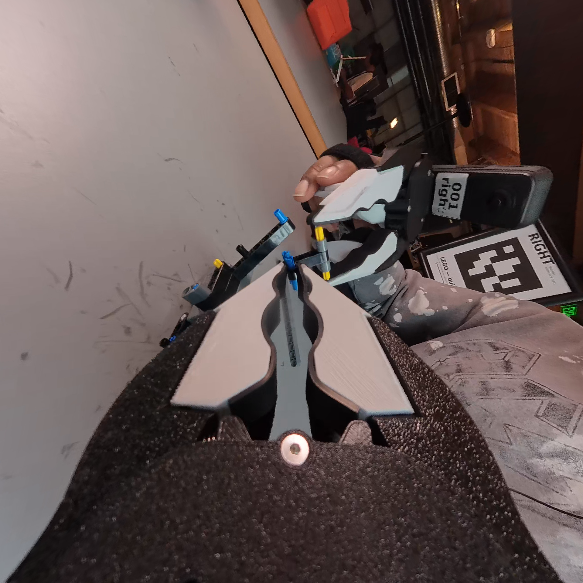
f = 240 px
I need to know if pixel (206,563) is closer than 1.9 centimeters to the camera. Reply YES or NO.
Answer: NO
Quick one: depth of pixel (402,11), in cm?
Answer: 412.9 centimeters
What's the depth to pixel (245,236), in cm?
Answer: 24.7 centimeters
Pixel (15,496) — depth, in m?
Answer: 0.083 meters
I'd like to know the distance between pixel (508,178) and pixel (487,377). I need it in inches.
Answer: 8.7 inches
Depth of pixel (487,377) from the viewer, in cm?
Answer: 28.4 centimeters
